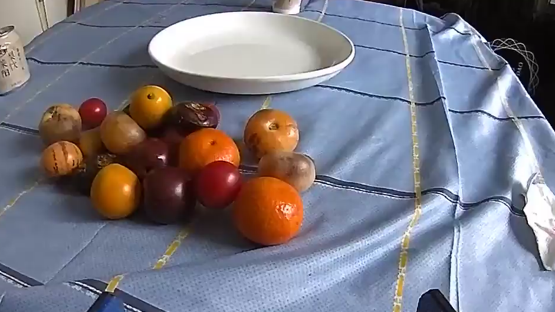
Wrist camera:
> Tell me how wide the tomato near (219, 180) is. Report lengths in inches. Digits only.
1.2
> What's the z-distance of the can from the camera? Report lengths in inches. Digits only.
14.6
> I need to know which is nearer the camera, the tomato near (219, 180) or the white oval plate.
tomato
